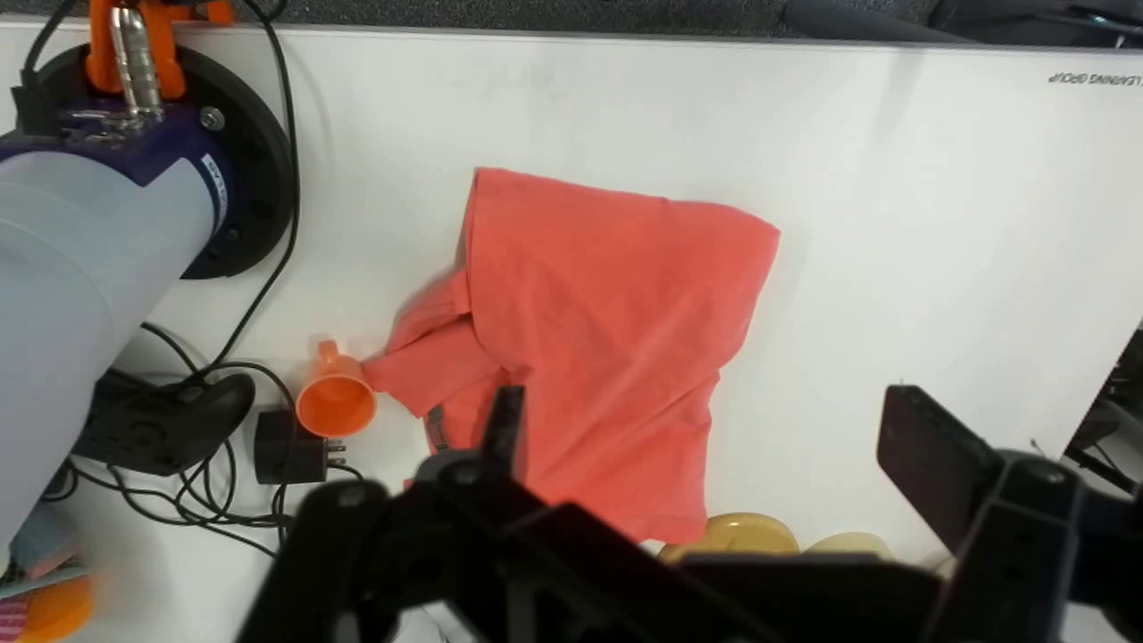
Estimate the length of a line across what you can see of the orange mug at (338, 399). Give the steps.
True size ≈ 6.5 cm
Edge pixels: (324, 437), (354, 358)
Size in the image = sqrt((354 - 324)^2 + (437 - 358)^2) = 85 px
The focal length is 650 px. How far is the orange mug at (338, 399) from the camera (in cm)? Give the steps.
Distance from the camera = focal length * true size / size in the image = 650 * 6.5 / 85 = 49.7 cm
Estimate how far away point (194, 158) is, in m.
0.38
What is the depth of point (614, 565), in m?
0.09
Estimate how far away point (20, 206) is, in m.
0.27
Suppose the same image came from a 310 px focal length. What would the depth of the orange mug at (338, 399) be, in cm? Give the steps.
Distance from the camera = focal length * true size / size in the image = 310 * 6.5 / 85 = 23.7 cm
